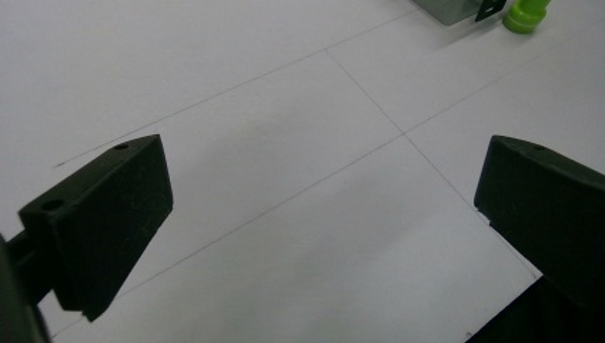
What's the distance from my viewpoint to the point at (121, 292)?
154 millimetres
Going by depth from the camera, is the point at (248, 296) the nearer one relative to the point at (567, 85)?
yes
How far is the point at (210, 313) from where the picture was taken?
151 millimetres
